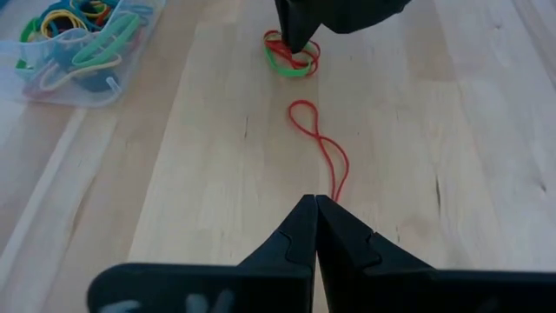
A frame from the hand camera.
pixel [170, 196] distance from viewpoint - 227 millimeters
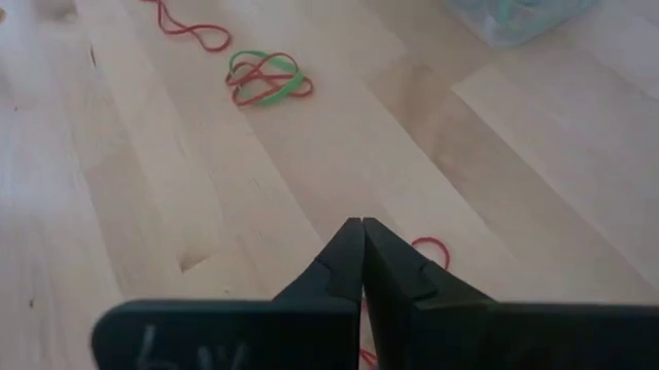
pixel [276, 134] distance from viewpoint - 260 millimeters
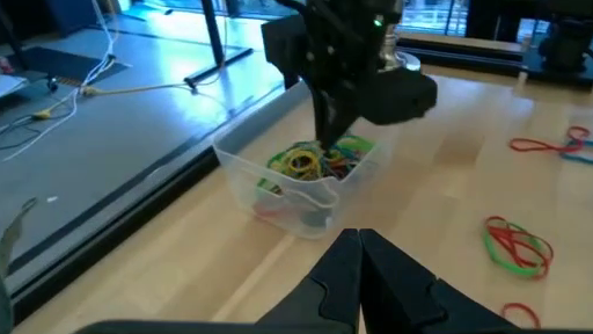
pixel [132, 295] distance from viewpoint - 340 millimeters
